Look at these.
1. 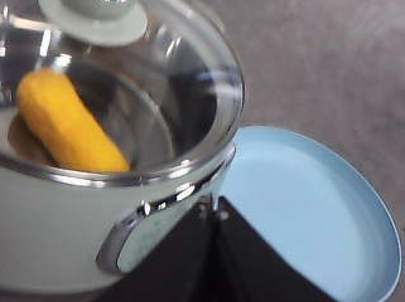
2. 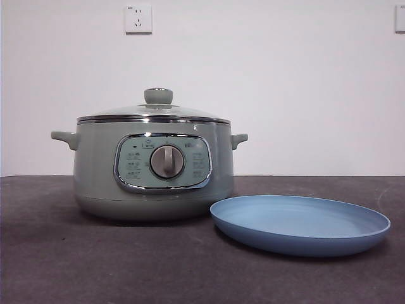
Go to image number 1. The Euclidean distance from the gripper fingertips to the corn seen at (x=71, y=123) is 0.28 metres.
